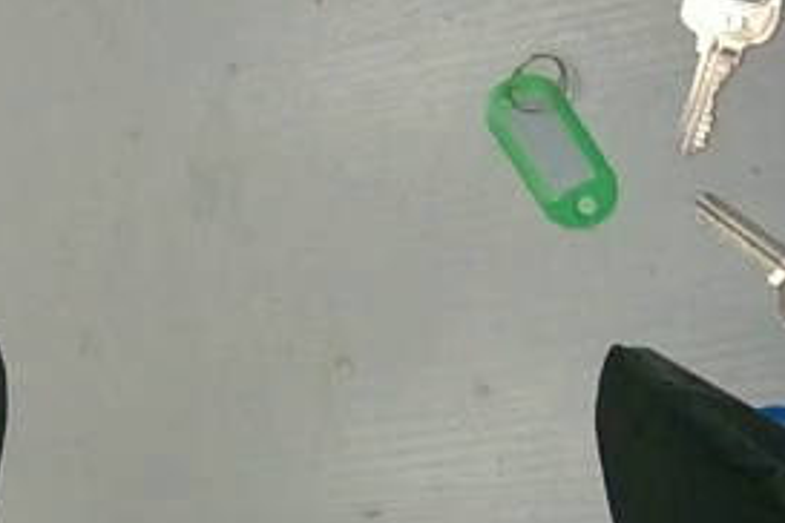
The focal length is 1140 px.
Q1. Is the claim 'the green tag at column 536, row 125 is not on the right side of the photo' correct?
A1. No.

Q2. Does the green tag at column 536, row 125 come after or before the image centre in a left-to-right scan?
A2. After.

